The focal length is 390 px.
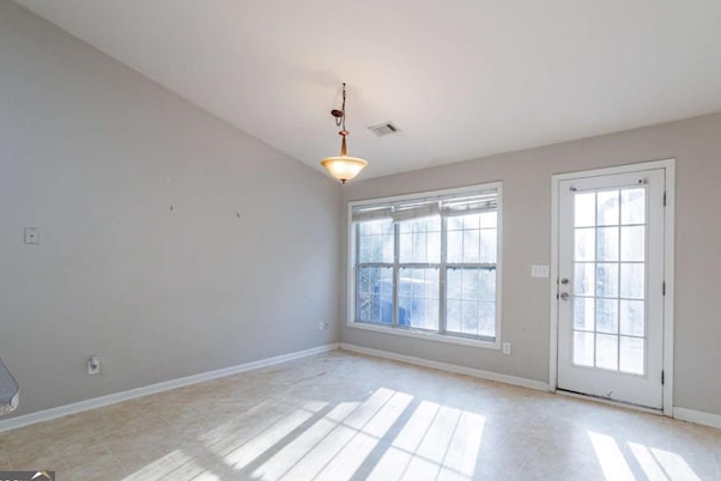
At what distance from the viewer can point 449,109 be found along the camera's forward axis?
3.51 m

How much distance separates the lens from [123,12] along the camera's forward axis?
9.76 ft

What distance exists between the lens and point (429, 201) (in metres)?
4.83

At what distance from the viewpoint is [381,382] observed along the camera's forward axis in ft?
13.3

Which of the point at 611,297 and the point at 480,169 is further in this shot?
the point at 480,169

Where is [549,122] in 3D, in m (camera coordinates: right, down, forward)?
(1.71, -1.07, 3.48)

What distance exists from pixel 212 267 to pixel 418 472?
2943 millimetres

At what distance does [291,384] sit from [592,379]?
2888 mm

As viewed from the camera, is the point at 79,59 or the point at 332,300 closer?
the point at 79,59

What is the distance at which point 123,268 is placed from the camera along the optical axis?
11.7 feet

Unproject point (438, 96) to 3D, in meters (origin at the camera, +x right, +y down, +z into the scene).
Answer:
(0.68, -1.25, 3.34)

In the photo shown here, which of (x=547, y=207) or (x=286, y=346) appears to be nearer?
(x=547, y=207)

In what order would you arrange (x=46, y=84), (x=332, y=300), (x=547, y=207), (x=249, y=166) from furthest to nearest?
(x=332, y=300), (x=249, y=166), (x=547, y=207), (x=46, y=84)

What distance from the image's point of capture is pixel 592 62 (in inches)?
106

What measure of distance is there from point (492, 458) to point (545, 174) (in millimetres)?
2728

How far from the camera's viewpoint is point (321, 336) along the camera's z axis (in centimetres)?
538

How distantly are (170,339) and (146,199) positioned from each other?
4.61 feet

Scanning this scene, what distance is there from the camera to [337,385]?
12.9ft

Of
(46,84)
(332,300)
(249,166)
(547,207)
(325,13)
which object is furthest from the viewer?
(332,300)

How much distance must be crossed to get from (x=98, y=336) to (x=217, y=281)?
119 cm

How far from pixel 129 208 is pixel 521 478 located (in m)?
3.79

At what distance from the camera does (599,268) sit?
11.8 ft

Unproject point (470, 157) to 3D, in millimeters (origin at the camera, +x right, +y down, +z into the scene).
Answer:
(1253, -952, 4408)
